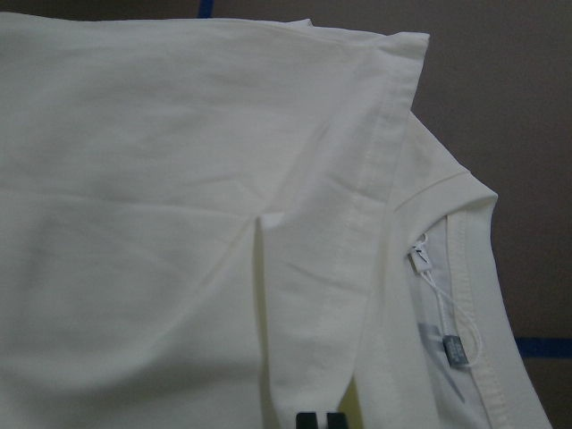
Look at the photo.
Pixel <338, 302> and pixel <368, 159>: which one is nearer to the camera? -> pixel <338, 302>
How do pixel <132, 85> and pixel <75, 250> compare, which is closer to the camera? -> pixel <75, 250>
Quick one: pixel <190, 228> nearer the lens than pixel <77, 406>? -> no
